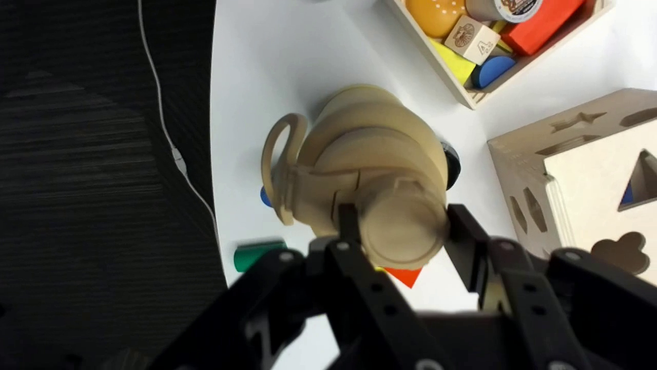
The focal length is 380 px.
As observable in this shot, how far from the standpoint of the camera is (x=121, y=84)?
104.2cm

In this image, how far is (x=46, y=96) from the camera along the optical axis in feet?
3.50

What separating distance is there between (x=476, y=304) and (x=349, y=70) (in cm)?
32.2

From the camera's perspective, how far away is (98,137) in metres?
1.10

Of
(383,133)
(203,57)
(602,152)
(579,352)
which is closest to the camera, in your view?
(579,352)

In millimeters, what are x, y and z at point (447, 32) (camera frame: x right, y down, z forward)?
(105, -139, 342)

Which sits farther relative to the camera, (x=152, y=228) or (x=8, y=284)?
(x=8, y=284)

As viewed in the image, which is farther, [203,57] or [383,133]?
[203,57]

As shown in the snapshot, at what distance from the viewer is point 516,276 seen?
0.10 m

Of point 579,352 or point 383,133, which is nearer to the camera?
point 579,352

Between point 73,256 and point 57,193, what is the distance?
0.22 meters

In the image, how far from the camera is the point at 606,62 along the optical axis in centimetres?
36.7

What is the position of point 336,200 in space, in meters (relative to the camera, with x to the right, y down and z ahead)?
(0.003, 0.007, 0.175)

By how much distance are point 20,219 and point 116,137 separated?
457 millimetres

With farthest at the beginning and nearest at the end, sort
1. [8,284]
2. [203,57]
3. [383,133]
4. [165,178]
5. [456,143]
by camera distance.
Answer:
[8,284] → [165,178] → [203,57] → [456,143] → [383,133]

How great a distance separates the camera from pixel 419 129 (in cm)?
20.6

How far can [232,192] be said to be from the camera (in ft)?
1.41

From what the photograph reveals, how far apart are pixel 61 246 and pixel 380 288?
57.31 inches

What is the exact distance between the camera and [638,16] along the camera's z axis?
1.155 ft

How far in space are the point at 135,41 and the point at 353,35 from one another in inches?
33.94

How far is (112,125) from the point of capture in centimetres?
108.5

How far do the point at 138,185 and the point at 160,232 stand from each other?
16.4 cm

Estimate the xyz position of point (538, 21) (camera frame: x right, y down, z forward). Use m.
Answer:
(0.171, -0.136, 0.312)
